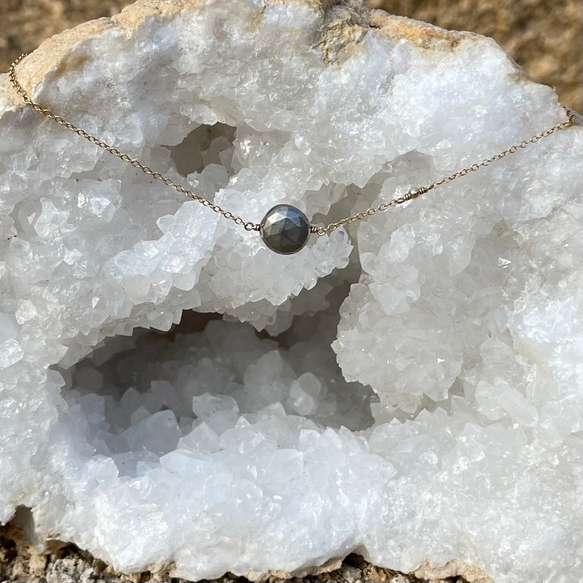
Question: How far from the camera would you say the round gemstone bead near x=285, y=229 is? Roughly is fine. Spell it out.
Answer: nineteen centimetres

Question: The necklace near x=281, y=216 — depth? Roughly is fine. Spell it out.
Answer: nineteen centimetres

